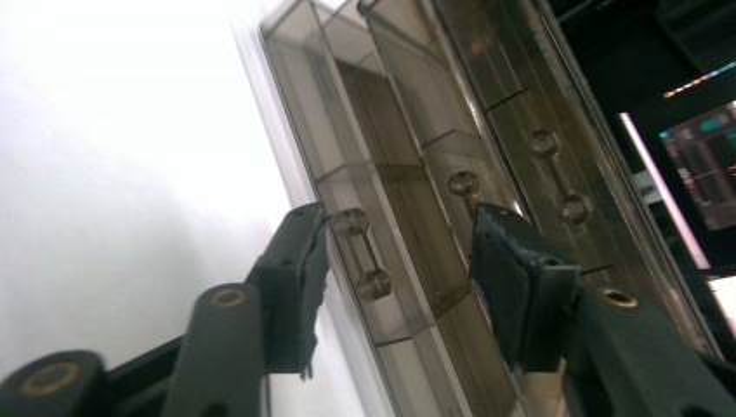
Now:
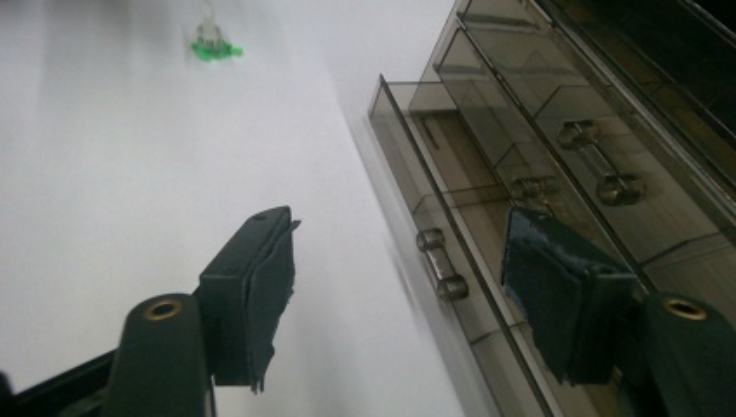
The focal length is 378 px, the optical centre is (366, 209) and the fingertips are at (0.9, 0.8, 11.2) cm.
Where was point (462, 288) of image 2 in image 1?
[386, 285]
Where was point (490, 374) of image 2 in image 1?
[392, 379]
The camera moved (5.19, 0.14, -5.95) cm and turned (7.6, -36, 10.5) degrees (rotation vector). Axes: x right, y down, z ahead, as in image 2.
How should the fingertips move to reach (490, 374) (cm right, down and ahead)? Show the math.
Match in image 1: (392, 379)
Lens distortion: small
Without the rotation = (392, 379) rotated by (-7.6, 36, -10.5) degrees = (758, 482)
Parallax in x = 758 - 490 = 268 px
Pixels from centre = 758 - 366 = 392 px
Depth = (focal length * move right - pixels from centre * move ahead) / parallax = (378 * 5.19 - 392 * (-5.95)) / 268 = (1961.82 - (-2332.4)) / 268 = 4294.22 / 268 = 16.0 cm
Right of the camera = (x - centre x) * depth / focal length = (490 - 366) * 16.0 / 378 = 5.2 cm
Down from the camera = (y - centre y) * depth / focal length = (374 - 209) * 16.0 / 378 = 7.0 cm
From the fingertips = (right, down, depth) - fingertips = (5.2, 7.0, 16.0) - (0.9, 0.8, 11.2) = (4.3, 6.2, 4.8) cm
Between the fingers? no
